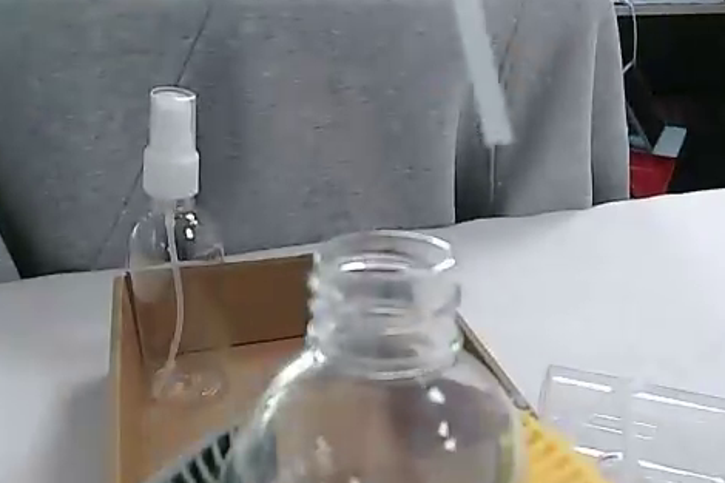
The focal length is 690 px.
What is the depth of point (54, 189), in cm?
42.9
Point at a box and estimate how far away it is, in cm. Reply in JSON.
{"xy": [246, 304], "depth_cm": 36.2}
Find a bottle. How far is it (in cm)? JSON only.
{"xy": [378, 449], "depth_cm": 11.6}
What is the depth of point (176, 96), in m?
0.276
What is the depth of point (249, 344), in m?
0.373
